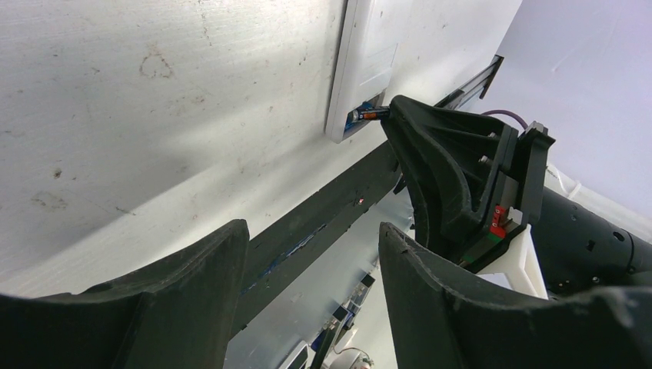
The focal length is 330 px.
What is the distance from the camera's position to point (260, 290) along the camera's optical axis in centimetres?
30.9

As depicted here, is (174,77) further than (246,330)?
No

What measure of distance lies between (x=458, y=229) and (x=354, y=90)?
0.104 metres

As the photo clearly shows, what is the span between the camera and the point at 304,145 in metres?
0.233

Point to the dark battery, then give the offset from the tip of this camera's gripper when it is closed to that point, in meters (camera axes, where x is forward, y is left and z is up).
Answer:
(370, 114), offset (0.095, -0.039, 0.071)

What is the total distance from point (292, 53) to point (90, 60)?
9.5 cm

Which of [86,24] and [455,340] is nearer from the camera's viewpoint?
[455,340]

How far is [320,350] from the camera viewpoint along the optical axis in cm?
86.2

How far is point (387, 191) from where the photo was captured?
512 millimetres

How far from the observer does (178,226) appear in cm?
17.4

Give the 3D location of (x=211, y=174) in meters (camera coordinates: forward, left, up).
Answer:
(0.173, 0.059, 0.007)

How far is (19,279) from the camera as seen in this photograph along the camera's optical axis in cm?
12.0

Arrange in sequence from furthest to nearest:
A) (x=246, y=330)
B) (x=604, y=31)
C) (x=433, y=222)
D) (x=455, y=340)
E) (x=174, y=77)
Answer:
(x=604, y=31), (x=246, y=330), (x=433, y=222), (x=174, y=77), (x=455, y=340)

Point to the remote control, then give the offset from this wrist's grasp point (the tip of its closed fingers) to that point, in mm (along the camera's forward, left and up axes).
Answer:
(369, 54), offset (46, -32, 96)

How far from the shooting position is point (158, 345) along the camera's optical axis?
0.070m

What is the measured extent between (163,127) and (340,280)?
20.65 inches

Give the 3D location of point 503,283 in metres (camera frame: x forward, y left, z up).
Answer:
(0.150, -0.082, -0.043)

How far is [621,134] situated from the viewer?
0.599 meters

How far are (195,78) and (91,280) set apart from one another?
101 millimetres
